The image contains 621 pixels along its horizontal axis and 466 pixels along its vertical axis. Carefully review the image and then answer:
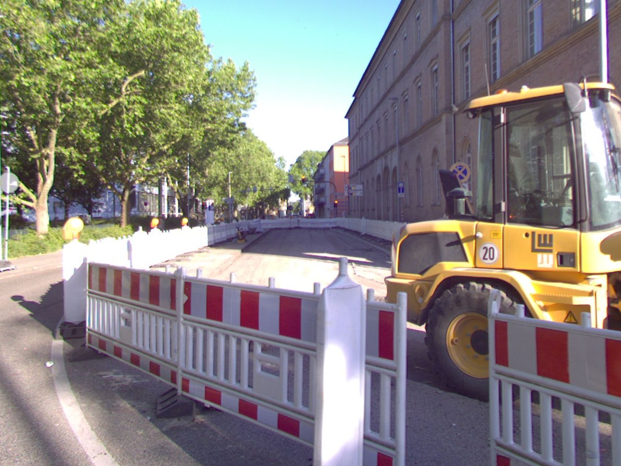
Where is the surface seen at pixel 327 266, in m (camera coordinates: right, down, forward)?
(0.58, 1.10, 17.65)

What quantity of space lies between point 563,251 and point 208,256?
18.8m

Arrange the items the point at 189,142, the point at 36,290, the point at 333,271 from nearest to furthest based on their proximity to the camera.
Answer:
the point at 36,290 < the point at 333,271 < the point at 189,142

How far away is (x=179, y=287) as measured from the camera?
11965 mm

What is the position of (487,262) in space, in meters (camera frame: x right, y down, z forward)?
(1.62, 0.26, 4.72)

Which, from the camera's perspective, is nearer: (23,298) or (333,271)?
(23,298)

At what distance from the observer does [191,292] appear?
35.9 feet

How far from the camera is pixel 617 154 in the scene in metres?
4.17

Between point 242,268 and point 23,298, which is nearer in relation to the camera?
point 23,298

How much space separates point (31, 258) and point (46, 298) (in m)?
12.1

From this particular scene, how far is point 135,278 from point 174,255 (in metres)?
6.87

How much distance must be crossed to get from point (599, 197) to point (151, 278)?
1181 cm

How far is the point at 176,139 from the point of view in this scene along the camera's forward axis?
35713 mm

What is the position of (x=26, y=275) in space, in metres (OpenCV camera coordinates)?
(-8.77, 1.27, 15.90)

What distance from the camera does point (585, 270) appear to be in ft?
13.8

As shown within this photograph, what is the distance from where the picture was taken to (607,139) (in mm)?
4191

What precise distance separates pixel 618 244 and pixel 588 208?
0.36 m

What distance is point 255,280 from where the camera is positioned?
1403 cm

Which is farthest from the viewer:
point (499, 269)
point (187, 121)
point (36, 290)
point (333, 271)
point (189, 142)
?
point (189, 142)

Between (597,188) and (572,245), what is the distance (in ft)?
1.66

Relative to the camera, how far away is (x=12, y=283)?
1349 cm

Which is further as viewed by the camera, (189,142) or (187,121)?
(189,142)

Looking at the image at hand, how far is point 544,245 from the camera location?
4.36 metres
